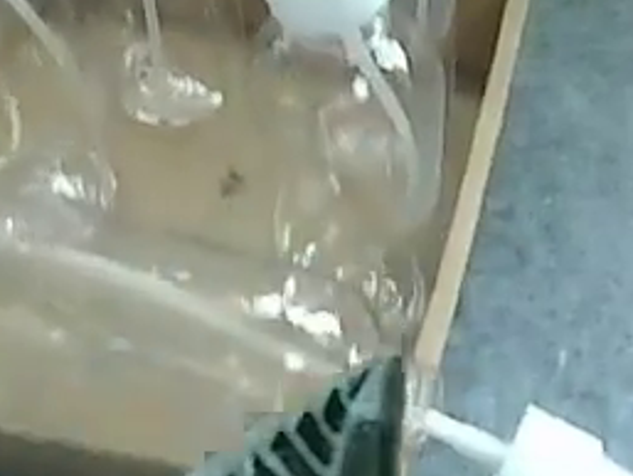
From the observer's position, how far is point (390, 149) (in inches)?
9.46

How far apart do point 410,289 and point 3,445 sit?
10.1 centimetres

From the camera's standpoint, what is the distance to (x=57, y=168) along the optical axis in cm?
32.0

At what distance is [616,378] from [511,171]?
0.231 feet

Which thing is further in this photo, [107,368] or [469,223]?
[107,368]

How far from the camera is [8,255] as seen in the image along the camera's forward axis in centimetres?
30.5

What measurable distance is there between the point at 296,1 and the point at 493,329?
12.2 centimetres

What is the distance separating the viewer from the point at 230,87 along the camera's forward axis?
335mm

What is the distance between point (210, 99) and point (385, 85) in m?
0.119

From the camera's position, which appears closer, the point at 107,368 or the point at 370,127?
the point at 370,127

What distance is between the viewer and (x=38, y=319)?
0.964 feet

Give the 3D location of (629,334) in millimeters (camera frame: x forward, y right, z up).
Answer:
(280, 80, -25)

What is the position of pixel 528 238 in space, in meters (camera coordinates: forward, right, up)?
(0.299, 0.057, 0.000)

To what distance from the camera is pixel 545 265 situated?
0.964 ft

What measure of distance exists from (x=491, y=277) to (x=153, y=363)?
0.087m

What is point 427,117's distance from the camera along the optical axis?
0.239 m

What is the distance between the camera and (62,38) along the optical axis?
277 millimetres

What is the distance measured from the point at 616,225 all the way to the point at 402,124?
0.095m

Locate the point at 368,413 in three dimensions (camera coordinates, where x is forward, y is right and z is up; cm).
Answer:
(11.6, 0.5, -1.8)

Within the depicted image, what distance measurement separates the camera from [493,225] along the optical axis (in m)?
0.303
